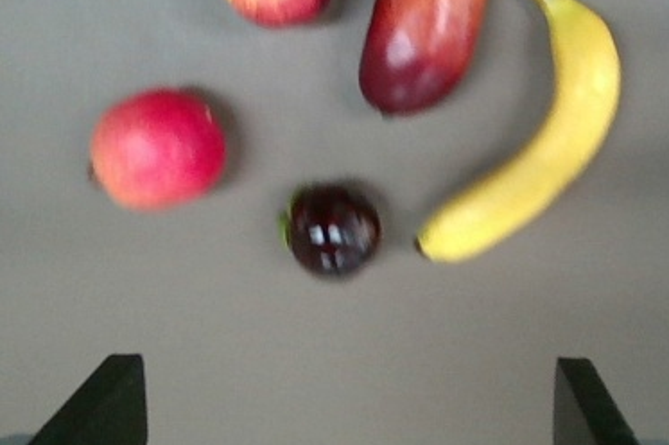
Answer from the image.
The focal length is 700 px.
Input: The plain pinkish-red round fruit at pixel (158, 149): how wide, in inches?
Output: Looks like 3.2 in.
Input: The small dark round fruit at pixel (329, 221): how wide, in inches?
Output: Looks like 2.3 in.
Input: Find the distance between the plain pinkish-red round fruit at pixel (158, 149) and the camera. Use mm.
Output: Looks like 411 mm.
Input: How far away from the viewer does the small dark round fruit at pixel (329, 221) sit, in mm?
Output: Approximately 425 mm.
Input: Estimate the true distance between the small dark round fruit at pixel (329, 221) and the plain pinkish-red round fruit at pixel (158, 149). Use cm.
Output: Best guess: 11.0 cm.
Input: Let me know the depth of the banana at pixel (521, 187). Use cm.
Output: Looks like 42.5 cm.
